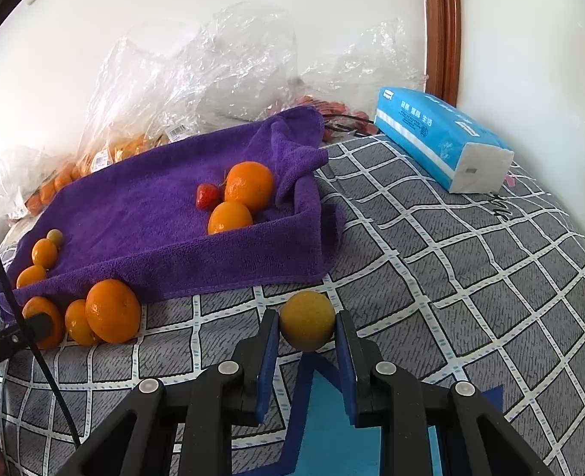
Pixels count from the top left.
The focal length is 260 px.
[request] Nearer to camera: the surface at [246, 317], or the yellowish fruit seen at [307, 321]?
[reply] The yellowish fruit seen at [307, 321] is nearer.
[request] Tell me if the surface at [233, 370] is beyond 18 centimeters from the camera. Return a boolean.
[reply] false
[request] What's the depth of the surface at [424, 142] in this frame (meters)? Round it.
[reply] That's 0.22 meters.
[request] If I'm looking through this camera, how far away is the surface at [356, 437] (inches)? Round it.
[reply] 3 inches or so.
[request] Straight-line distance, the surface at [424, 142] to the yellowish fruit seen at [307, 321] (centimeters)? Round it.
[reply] Somewhere around 21 centimeters.
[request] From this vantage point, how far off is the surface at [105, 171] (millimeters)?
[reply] I'd say 279 millimeters.
